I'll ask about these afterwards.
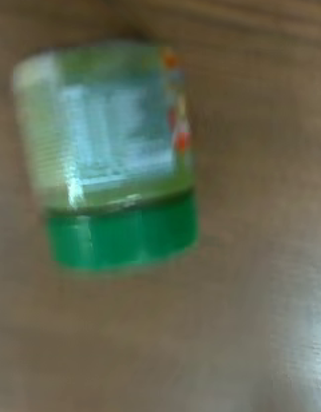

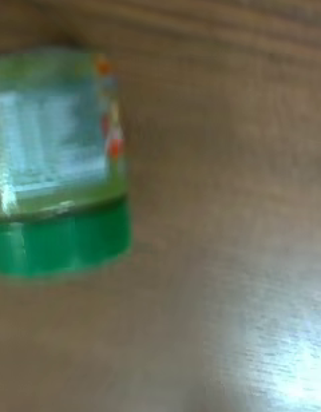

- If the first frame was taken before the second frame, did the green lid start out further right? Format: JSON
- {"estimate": "yes"}
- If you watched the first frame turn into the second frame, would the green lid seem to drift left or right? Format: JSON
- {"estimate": "left"}
